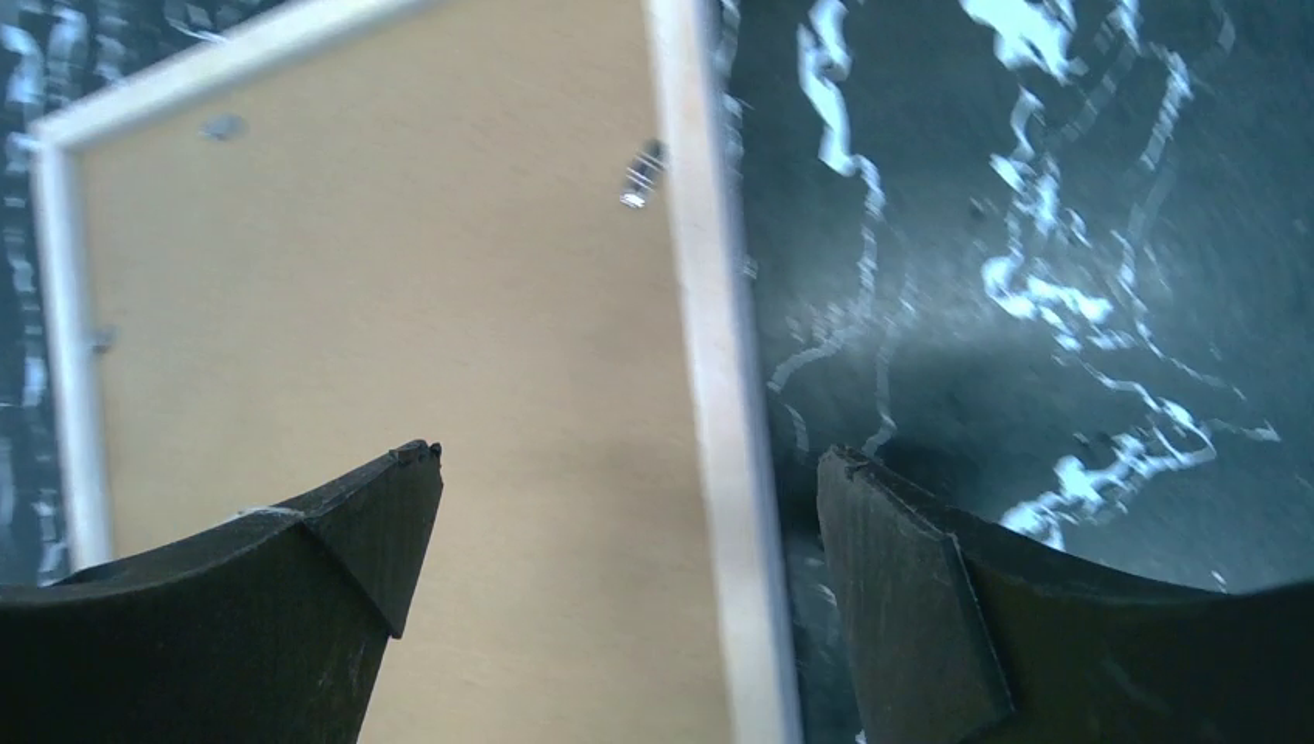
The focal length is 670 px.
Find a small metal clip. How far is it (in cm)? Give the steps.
Position in the image: (650, 163)
Endpoints: (628, 205), (659, 141)
Size in the image = sqrt((659 - 628)^2 + (205 - 141)^2) = 71 px
Physical size ≈ 2.2 cm
Distance = focal length * physical size / size in the image = 670 * 2.2 / 71 = 20.8 cm
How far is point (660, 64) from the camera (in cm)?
21.1
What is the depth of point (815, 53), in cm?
20.1
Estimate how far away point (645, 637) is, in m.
0.220
